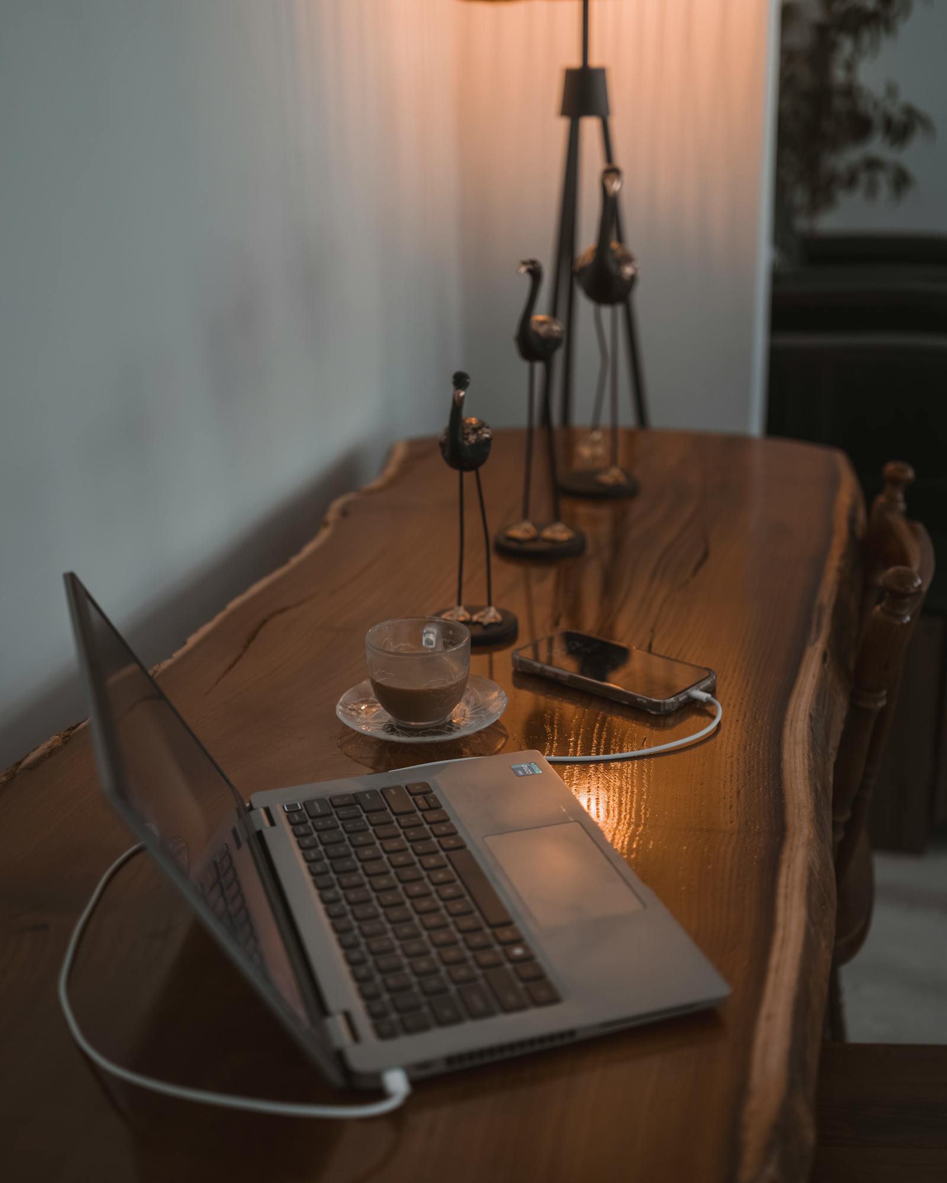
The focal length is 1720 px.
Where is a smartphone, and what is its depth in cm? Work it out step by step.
Position in the image: (614, 669)
Edge pixels: (515, 650), (711, 691)
Size in pixels = sqrt((711 - 515)**2 + (691 - 650)**2) = 200 px
Real size ~ 15.1 cm
Distance from the camera = focal length * real size / size in pixels = 1720 * 15.1 / 200 = 129.9 cm
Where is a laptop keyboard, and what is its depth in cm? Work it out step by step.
Position in the image: (413, 911)
Edge pixels: (328, 797), (491, 1012)
Size in pixels = sqrt((491 - 328)**2 + (1012 - 797)**2) = 270 px
Real size ~ 15.7 cm
Distance from the camera = focal length * real size / size in pixels = 1720 * 15.7 / 270 = 100.0 cm
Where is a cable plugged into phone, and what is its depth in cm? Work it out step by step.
Position in the image: (201, 1094)
Edge pixels: (61, 969), (376, 1115)
Size in pixels = sqrt((376 - 61)**2 + (1115 - 969)**2) = 347 px
Real size ~ 18.0 cm
Distance from the camera = focal length * real size / size in pixels = 1720 * 18.0 / 347 = 89.2 cm
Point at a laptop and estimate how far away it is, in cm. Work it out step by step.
Position in the image: (392, 891)
Edge pixels: (98, 758), (709, 1004)
Size in pixels = sqrt((709 - 98)**2 + (1004 - 758)**2) = 659 px
Real size ~ 38.0 cm
Distance from the camera = focal length * real size / size in pixels = 1720 * 38.0 / 659 = 99.2 cm
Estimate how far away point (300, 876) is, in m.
1.04
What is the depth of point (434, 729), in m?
1.22
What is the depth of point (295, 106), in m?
1.77
